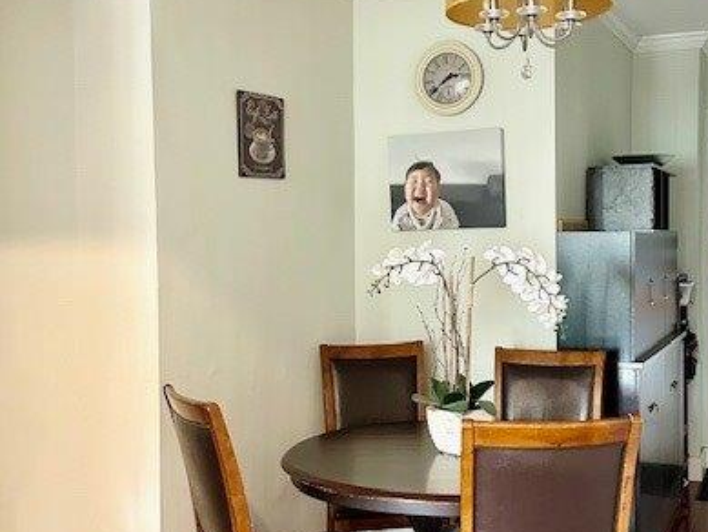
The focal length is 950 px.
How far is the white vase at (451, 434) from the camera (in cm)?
288.5
